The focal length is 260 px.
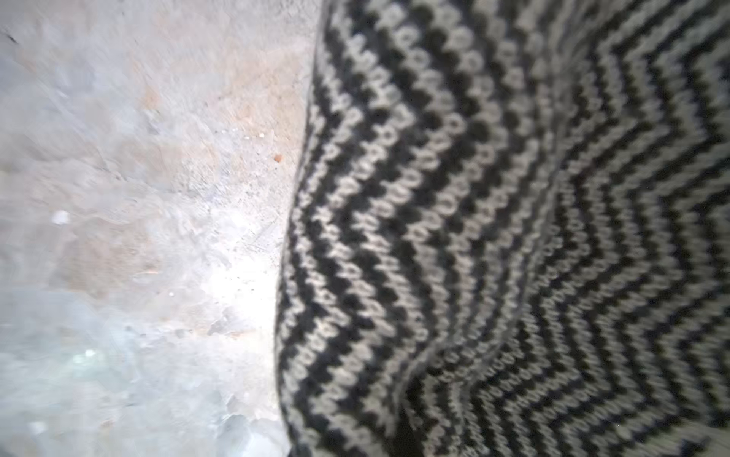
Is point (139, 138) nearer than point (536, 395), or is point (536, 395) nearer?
point (536, 395)

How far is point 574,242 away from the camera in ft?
0.32

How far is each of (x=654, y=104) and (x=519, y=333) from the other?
3.48 inches

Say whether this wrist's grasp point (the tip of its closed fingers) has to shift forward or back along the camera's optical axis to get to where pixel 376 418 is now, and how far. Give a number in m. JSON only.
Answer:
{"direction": "back", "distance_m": 0.036}

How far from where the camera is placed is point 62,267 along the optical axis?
13.0 cm

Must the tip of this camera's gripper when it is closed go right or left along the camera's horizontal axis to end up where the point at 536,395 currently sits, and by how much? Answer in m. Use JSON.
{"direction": "right", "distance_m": 0.069}

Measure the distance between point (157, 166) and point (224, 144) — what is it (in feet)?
0.12

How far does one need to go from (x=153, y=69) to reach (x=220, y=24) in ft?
0.12

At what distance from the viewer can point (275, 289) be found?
124mm

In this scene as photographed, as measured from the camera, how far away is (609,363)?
0.10 m

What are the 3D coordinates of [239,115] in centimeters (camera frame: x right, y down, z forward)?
(-5.6, -5.2, 12.0)

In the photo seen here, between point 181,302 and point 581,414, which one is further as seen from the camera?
point 181,302

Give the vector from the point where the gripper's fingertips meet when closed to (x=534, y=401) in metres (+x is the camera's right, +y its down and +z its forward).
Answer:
(0.068, 0.010, 0.004)

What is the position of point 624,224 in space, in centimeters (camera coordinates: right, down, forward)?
(9.7, -0.3, 9.3)

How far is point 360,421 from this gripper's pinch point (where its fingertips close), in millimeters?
40

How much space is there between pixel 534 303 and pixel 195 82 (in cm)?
17.4

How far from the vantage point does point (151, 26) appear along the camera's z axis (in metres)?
0.12

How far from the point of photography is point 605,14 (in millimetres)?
85

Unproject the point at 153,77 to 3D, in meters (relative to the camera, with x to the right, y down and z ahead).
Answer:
(-0.098, -0.070, 0.122)

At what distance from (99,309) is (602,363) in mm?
226

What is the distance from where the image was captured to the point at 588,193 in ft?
0.31

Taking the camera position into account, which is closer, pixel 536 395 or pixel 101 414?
pixel 536 395

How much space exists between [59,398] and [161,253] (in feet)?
0.31

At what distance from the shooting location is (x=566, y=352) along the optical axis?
0.321ft

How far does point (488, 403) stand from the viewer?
10.2cm
